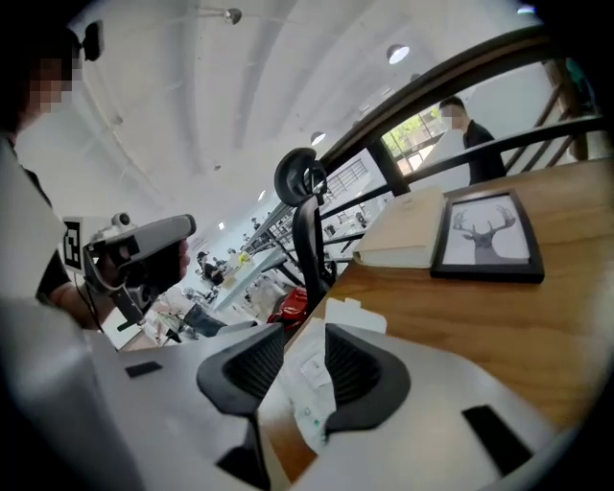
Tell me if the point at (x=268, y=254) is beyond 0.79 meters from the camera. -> Yes
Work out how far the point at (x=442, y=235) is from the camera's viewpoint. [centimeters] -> 19.4 centimeters from the camera.
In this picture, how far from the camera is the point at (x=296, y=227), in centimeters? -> Somewhere near 32.3 centimeters.
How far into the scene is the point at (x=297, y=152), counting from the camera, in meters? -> Its depth is about 0.373 meters.
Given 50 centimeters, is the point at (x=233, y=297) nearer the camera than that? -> No
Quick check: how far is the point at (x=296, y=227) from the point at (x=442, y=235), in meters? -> It's about 0.286 meters.
